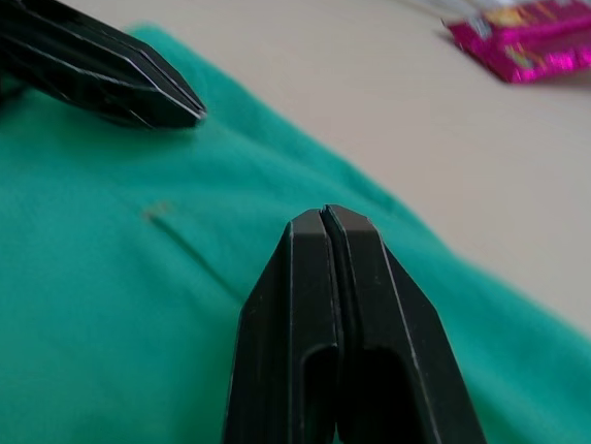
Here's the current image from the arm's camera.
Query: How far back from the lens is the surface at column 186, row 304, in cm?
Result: Approximately 10.8 cm.
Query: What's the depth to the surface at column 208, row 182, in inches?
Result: Roughly 5.8 in from the viewpoint.
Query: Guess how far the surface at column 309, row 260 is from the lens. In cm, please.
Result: Looks like 6.8 cm.
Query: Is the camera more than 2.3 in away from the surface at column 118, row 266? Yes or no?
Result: yes
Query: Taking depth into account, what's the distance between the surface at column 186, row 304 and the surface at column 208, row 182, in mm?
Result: I get 53 mm.
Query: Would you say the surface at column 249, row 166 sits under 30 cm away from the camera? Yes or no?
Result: yes
